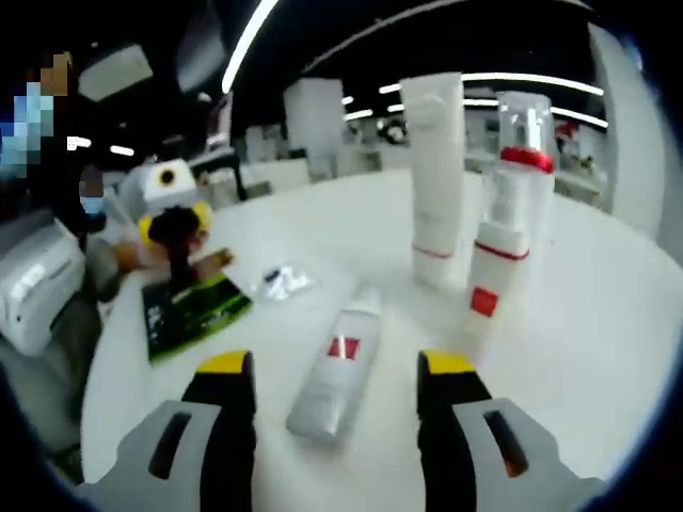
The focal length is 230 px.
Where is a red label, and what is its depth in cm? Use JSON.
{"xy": [344, 348], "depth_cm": 11.8}
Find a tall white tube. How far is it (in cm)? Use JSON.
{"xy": [437, 175], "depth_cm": 15.5}
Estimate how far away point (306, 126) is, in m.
3.84
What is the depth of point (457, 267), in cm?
22.0
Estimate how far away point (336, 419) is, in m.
0.08
